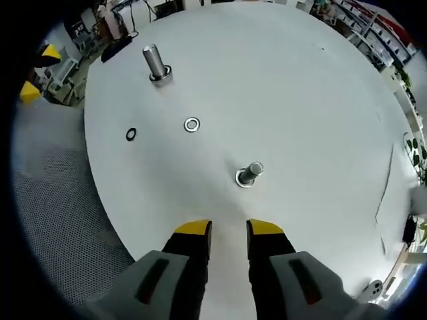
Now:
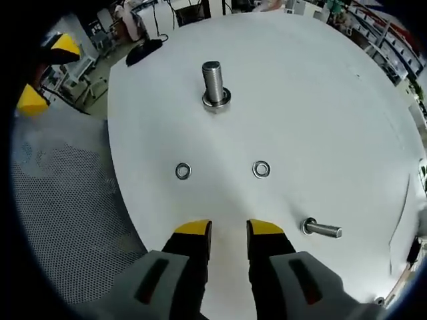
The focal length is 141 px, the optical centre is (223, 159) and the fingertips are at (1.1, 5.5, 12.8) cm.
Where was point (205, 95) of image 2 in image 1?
[152, 73]
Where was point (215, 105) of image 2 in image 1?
[159, 79]
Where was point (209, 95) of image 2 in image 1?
[153, 72]
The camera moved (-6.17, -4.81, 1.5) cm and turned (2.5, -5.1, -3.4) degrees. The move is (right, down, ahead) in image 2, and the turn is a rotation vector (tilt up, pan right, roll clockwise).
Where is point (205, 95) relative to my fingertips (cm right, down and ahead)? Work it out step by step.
In image 1: (152, 73)
Lens distortion: too large to triangulate
Estimated depth ≈ 16.4 cm
Right of the camera ≈ -2.3 cm
Down from the camera ≈ -8.1 cm
From the fingertips = (right, down, depth) − fingertips = (-2.3, -8.1, 16.4) − (1.1, 5.5, 12.8) = (-3.4, -13.6, 3.6) cm
Would the fingertips close on that exact spot? no
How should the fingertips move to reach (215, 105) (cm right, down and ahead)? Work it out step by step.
In image 1: (159, 79)
Lens distortion: too large to triangulate
Estimated depth ≈ 16.1 cm
Right of the camera ≈ -0.9 cm
Down from the camera ≈ -6.5 cm
From the fingertips = (right, down, depth) − fingertips = (-0.9, -6.5, 16.1) − (1.1, 5.5, 12.8) = (-2.0, -12.0, 3.3) cm
Would the fingertips close on that exact spot? no
